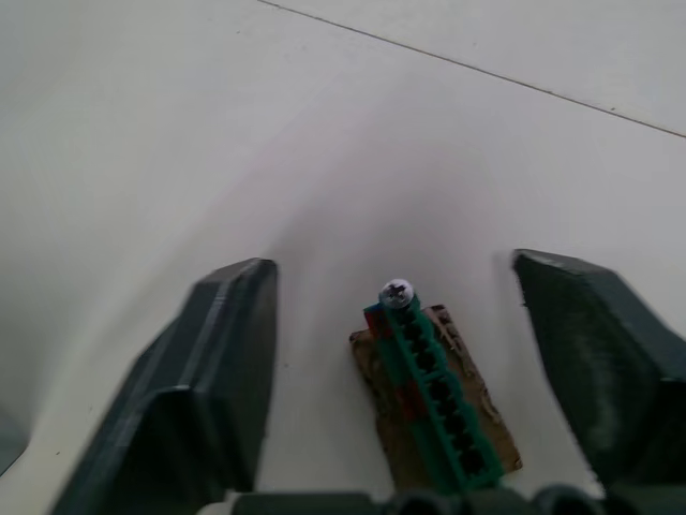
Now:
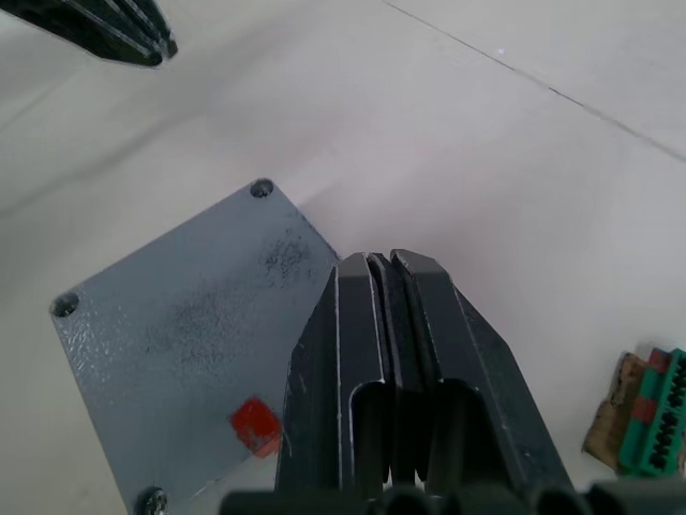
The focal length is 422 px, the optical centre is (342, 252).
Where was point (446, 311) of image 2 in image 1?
on the gripper
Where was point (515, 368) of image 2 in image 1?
on the gripper
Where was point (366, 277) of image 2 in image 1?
on the gripper
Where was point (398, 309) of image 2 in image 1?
on the gripper
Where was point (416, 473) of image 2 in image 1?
on the gripper
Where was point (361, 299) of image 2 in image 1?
on the gripper
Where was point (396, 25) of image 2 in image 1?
out of view
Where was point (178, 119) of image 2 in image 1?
out of view
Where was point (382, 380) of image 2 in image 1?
on the gripper
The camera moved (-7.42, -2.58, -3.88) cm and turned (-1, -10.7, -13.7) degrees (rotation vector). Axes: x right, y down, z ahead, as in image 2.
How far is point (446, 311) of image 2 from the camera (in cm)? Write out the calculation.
Match in image 1: it moves with the camera, so can't triangulate
Estimated depth ≈ 6.8 cm
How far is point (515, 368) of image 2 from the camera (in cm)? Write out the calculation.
Match in image 1: it moves with the camera, so can't triangulate
Estimated depth ≈ 6.2 cm
